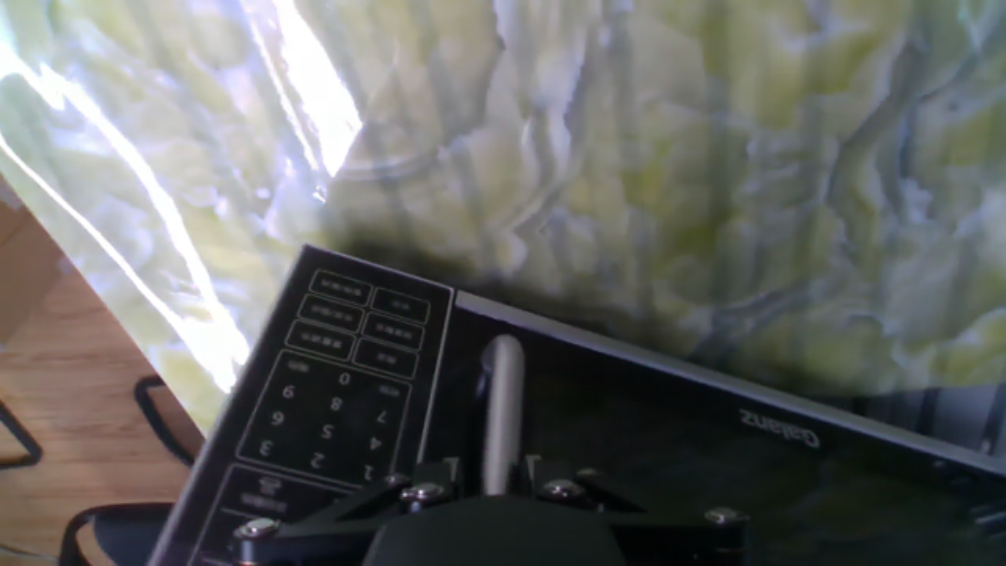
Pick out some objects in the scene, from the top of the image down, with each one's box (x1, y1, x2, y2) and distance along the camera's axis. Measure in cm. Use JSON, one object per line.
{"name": "black microwave oven", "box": [151, 247, 1006, 564], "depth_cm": 30.4}
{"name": "black chair", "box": [58, 376, 195, 566], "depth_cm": 142.7}
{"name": "black chair", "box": [0, 401, 42, 470], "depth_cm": 219.6}

